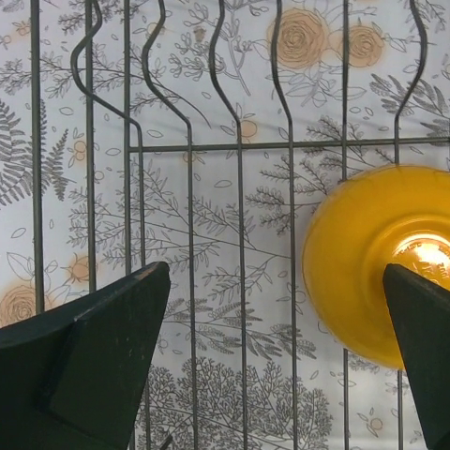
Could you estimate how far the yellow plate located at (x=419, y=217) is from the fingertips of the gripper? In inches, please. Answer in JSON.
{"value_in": 2.5}
